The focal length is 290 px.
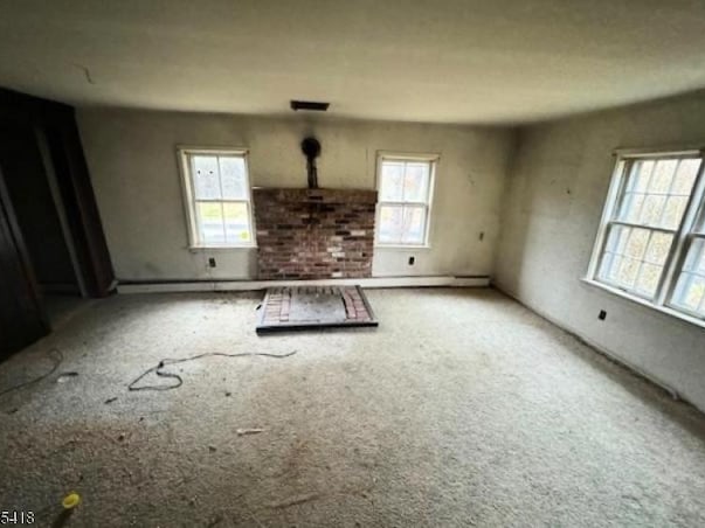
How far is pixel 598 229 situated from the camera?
2998 millimetres

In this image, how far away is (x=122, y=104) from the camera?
3051 millimetres

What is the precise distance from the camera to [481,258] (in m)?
4.58

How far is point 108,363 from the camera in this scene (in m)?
2.49

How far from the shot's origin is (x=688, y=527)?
58.3 inches

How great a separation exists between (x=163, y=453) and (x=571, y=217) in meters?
4.18

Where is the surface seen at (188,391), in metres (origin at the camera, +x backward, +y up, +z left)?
(-2.22, -0.98, 1.26)

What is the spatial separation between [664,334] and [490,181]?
2.57 metres

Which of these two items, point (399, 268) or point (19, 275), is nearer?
point (19, 275)

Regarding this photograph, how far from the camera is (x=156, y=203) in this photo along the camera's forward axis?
3.68 m

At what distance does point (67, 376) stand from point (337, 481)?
92.4 inches

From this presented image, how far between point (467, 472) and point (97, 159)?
4.76 meters

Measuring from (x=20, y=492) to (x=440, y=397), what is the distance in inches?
99.0

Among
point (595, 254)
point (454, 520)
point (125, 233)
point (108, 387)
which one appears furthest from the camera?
point (125, 233)

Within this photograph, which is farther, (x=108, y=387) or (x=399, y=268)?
(x=399, y=268)

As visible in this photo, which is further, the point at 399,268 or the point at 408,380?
the point at 399,268

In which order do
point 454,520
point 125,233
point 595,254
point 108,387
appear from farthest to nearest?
point 125,233, point 595,254, point 108,387, point 454,520

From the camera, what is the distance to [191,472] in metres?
1.63

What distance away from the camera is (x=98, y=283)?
3.61m

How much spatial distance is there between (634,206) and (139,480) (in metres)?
4.29

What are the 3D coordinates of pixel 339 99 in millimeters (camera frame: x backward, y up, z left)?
(-2716, 1512, 123)

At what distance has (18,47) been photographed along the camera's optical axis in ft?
5.17

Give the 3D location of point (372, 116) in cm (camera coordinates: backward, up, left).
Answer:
(-353, 176, -23)
